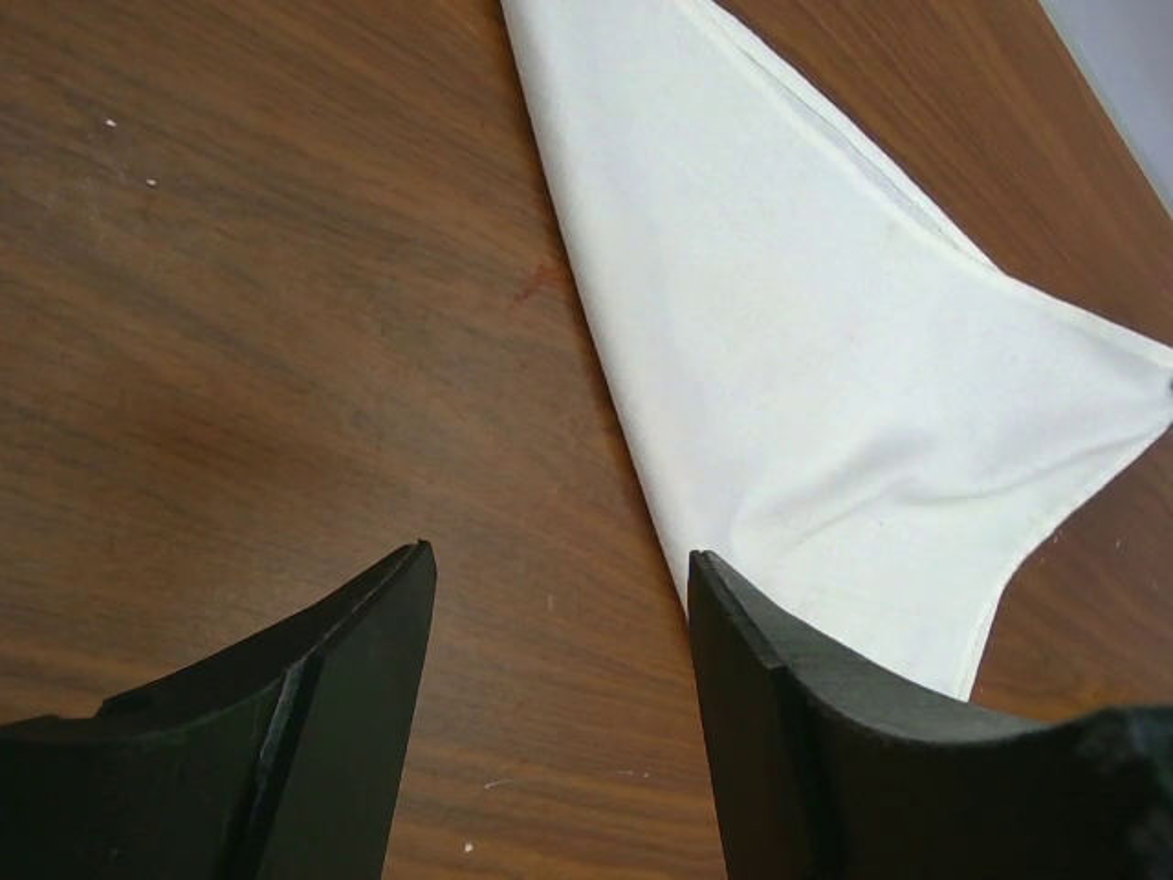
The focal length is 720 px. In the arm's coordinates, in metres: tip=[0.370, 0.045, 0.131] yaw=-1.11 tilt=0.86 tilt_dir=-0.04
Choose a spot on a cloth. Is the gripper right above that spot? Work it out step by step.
Cloth: at (866, 417)
Where the gripper would land: (404, 480)
Offset right in the image ~ 0.237 m
Offset up in the image ~ 0.015 m
Image right, in the arm's axes = (cos(yaw), sin(yaw)) = (cos(-1.11), sin(-1.11)) = (0.445, -0.896)
Image up, in the arm's axes = (-sin(yaw), cos(yaw)) = (0.896, 0.445)
Move = offset right * image right + offset up * image up = 0.237 * (0.445, -0.896) + 0.015 * (0.896, 0.445) = (0.119, -0.206) m
Goal = tip + move = (0.370, 0.045) + (0.119, -0.206) = (0.489, -0.161) m
Distance to move = sqrt(0.119**2 + (-0.206)**2) = 0.238 m
Lined up (within 0.02 m)? 0.238 >= 0.02, so no
